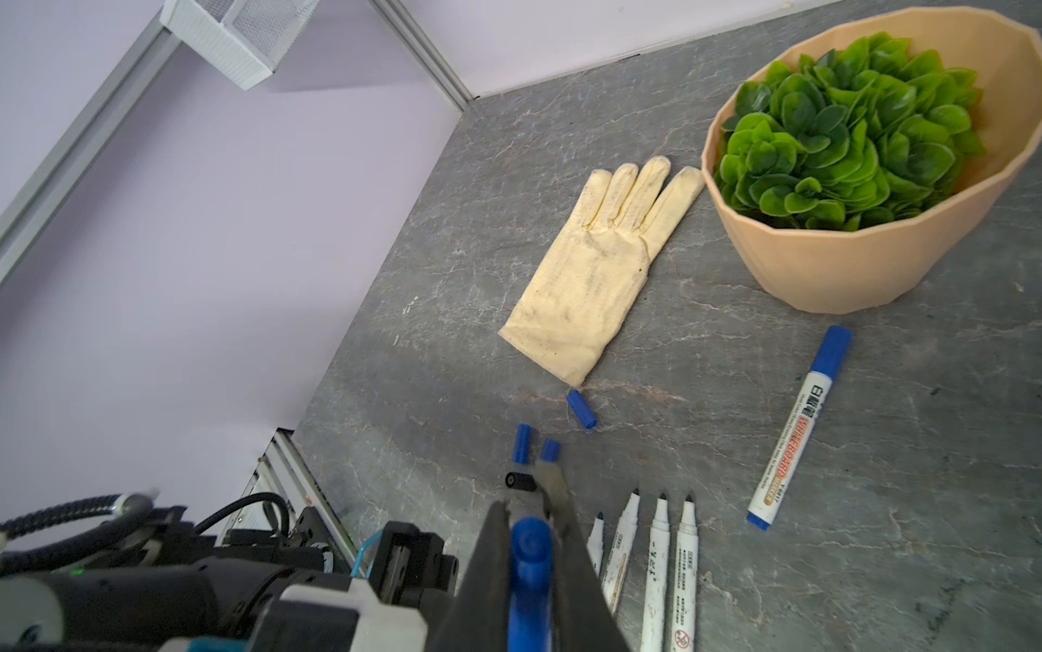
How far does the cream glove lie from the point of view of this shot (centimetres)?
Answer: 39
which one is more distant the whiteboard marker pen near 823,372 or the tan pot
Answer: whiteboard marker pen
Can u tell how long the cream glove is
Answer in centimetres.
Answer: 25
